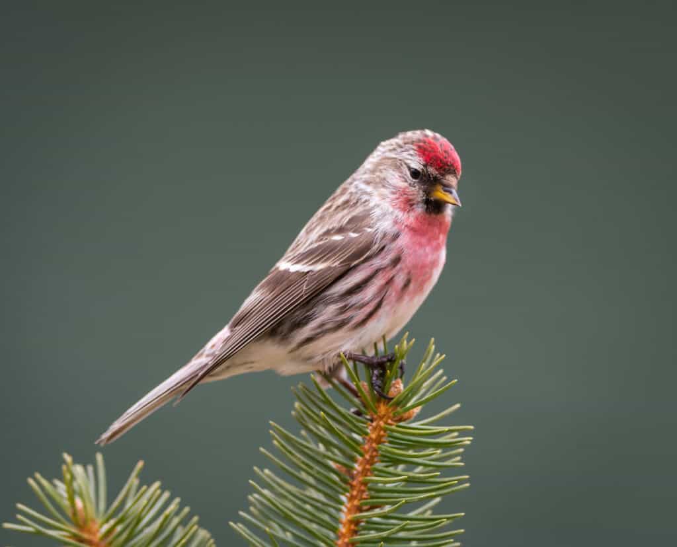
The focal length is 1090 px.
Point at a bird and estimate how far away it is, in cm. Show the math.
Position in the image: (337, 275)
Opposite edges: (99, 442), (459, 164)
Apparent size = sqrt((459 - 99)^2 + (442 - 164)^2) = 455 px
True size ≈ 13.8 cm
Depth = focal length * true size / apparent size = 1090 * 13.8 / 455 = 33.1 cm
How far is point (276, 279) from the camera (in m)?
0.338
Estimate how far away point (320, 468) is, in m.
0.238
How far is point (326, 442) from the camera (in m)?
0.244
